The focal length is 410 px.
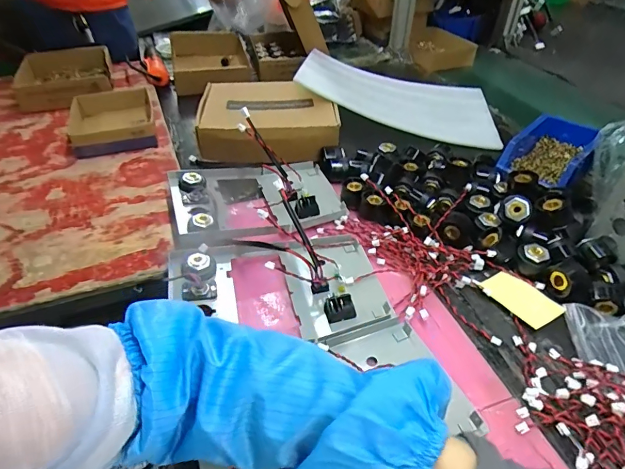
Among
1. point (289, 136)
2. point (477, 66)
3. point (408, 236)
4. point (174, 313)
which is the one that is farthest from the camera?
point (477, 66)

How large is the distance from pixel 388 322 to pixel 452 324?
7.7 centimetres

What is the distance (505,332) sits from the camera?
0.447m

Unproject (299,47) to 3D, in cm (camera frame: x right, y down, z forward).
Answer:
(-3.7, -53.5, 119.0)

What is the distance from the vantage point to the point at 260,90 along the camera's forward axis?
2.576 ft

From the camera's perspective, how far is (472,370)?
416 mm

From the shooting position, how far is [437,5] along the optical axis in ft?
4.167

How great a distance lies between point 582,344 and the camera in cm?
44.2

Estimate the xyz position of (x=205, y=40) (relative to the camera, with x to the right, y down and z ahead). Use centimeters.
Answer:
(-26.2, -47.5, 101.3)

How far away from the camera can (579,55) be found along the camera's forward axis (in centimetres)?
123.6

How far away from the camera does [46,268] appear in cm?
50.1

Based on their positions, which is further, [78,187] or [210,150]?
[210,150]

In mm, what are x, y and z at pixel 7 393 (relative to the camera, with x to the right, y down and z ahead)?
(-152, 79, 207)

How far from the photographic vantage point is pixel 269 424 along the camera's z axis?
25.5 cm

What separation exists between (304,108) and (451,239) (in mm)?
371

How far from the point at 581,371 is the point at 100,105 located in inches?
33.67

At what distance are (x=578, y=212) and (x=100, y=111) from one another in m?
0.831

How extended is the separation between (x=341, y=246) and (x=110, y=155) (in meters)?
0.426

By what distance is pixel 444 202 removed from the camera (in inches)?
23.29

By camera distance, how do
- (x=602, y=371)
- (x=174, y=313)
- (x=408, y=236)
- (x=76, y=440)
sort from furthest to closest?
(x=408, y=236)
(x=602, y=371)
(x=174, y=313)
(x=76, y=440)

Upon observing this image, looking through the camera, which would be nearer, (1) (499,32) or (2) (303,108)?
(2) (303,108)

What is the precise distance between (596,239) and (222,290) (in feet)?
1.539
